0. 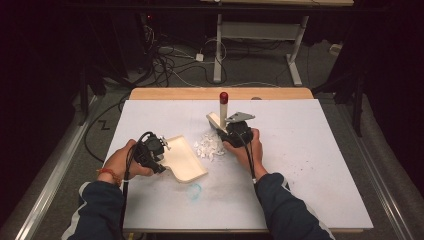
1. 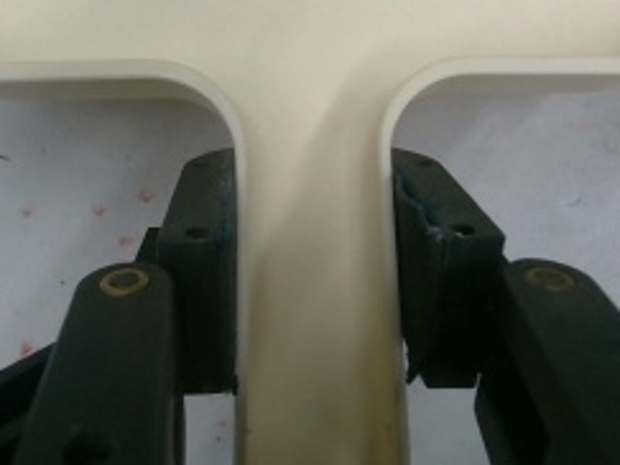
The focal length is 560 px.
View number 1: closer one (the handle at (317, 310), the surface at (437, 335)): surface at (437, 335)
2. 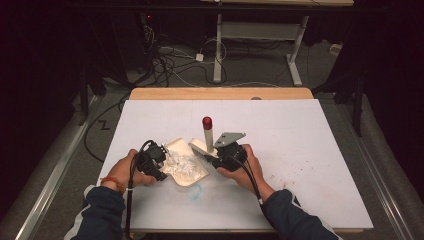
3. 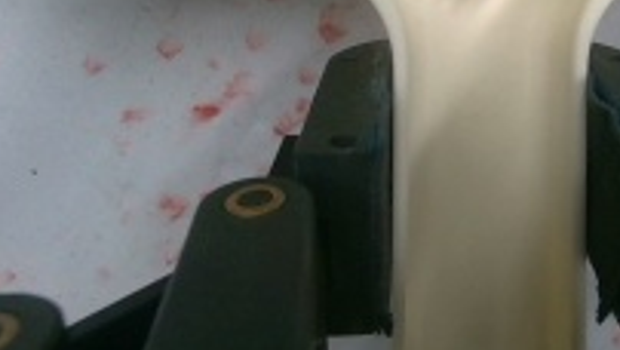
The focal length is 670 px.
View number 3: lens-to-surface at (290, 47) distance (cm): 10.9
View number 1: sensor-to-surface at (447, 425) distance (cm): 14.6
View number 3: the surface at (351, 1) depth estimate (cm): 10.5
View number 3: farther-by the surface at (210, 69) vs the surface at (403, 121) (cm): 2.4
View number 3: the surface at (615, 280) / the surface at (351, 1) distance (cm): 5.9
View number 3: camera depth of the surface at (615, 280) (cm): 7.1
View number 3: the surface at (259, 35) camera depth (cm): 11.0
